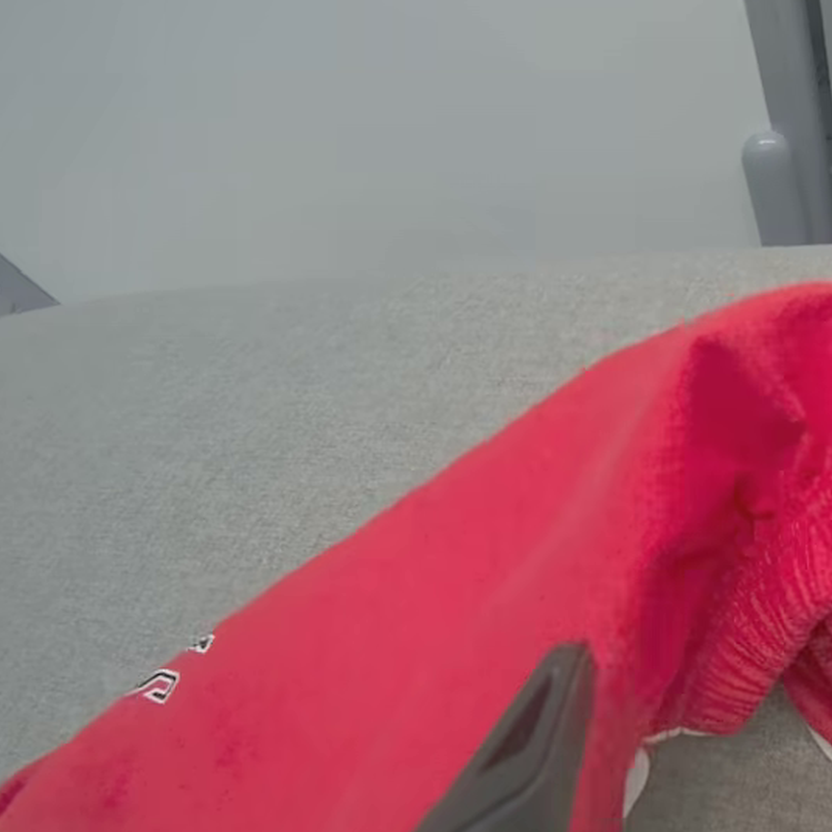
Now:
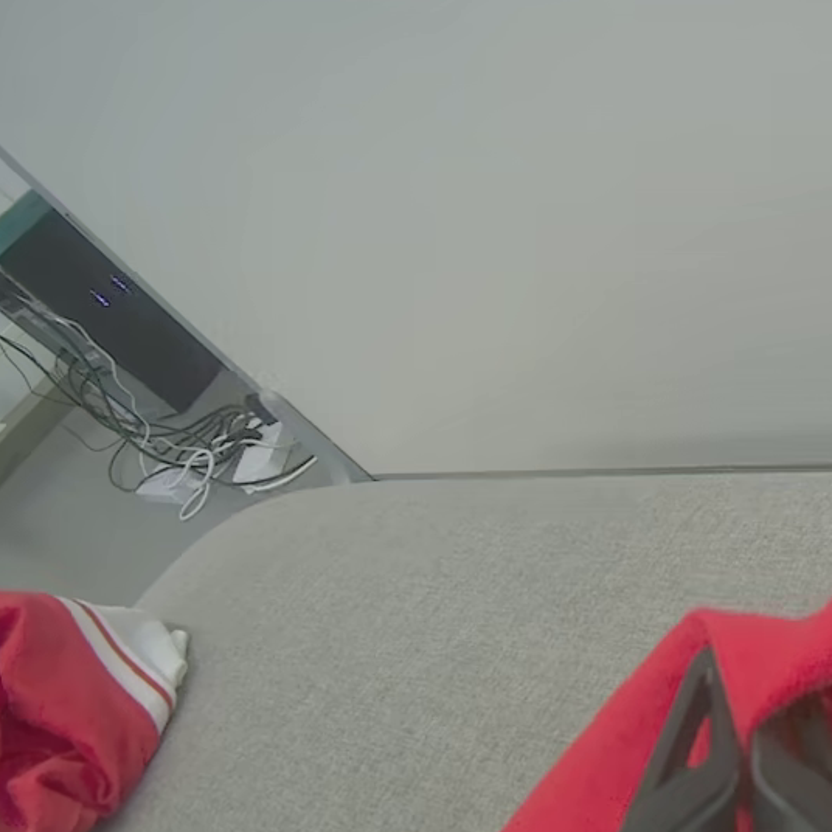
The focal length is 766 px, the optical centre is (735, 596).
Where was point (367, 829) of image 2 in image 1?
[98, 551]
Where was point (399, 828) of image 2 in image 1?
[130, 544]
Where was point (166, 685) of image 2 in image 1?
out of view
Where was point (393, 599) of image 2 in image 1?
[118, 379]
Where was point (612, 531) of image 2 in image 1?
[336, 304]
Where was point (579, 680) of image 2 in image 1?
[300, 415]
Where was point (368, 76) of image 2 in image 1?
out of view
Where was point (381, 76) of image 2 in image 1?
out of view
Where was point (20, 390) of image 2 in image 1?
out of view
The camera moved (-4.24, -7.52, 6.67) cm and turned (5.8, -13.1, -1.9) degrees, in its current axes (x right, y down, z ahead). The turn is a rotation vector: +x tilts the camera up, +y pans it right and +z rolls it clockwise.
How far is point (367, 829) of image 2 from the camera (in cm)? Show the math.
In image 1: (98, 551)
Lens distortion: too large to triangulate
Estimated depth: about 27.0 cm
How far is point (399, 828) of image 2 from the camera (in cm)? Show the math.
In image 1: (130, 544)
Lens distortion: too large to triangulate
Estimated depth: about 26.3 cm
